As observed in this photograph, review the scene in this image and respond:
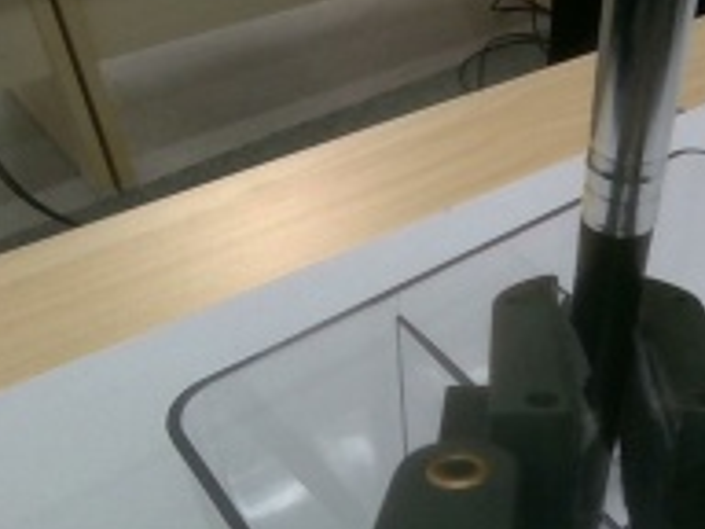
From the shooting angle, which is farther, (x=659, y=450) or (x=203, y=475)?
(x=203, y=475)

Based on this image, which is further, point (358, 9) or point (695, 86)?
point (358, 9)

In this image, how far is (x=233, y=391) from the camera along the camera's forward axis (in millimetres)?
130

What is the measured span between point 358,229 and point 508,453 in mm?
291

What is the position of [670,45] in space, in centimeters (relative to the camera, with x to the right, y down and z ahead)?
(2.9, -2.0, 6.9)

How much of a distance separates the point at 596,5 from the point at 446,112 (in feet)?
3.445

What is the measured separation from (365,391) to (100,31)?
4.358 ft

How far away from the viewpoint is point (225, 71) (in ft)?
5.974

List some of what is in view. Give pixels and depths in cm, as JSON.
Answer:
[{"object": "slim pen", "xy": [644, 75], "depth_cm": 7.1}]

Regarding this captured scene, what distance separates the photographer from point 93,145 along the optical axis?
1467 mm

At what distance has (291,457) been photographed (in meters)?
0.141

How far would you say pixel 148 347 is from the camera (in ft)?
0.916

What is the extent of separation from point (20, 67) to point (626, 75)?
1.377 metres

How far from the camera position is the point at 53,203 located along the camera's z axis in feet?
5.015

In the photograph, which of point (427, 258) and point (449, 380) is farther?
point (427, 258)

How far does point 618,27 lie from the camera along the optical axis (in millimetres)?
70

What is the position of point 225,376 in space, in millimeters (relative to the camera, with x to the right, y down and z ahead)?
(-19, 17, 129)

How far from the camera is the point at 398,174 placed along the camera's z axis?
0.386 metres
